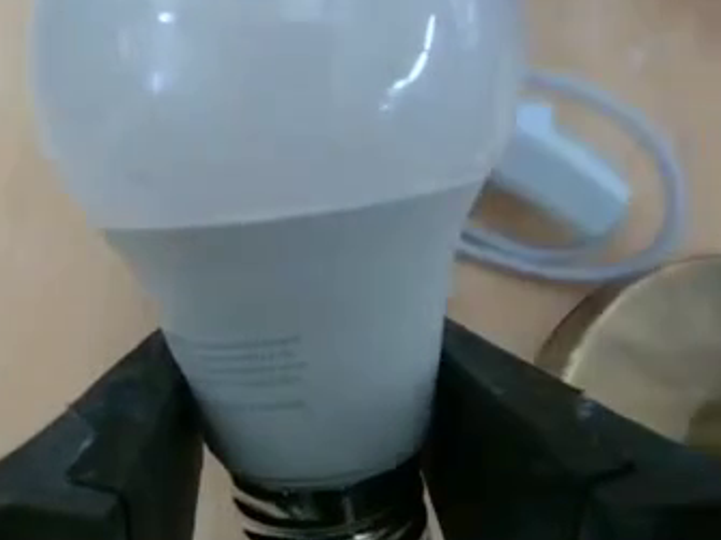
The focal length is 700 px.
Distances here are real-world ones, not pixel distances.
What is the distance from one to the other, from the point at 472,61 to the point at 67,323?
0.110m

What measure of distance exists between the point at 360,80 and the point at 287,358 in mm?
30

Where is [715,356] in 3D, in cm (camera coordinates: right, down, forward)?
(7.4, 1.8, 16.5)

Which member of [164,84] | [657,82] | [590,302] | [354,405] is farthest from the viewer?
[657,82]

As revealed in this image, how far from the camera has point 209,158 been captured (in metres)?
0.061

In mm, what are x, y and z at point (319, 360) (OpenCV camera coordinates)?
(-5, 9, 75)

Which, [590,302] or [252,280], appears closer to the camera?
[252,280]

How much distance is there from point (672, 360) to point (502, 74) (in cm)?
11.1

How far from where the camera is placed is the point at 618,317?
0.532 feet

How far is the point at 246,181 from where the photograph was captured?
0.203 feet

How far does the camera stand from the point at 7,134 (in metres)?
0.150

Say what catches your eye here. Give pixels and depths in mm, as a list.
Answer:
- frosted-white rounded lightbulb [274,130]: 61 mm

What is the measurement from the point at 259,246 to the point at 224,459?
3.6cm

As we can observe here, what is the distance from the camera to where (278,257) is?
2.60 inches

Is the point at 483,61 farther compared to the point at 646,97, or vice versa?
the point at 646,97

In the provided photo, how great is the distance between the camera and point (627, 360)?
16.0 centimetres

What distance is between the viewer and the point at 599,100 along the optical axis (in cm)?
18.4

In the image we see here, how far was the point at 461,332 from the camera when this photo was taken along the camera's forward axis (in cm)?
10.1
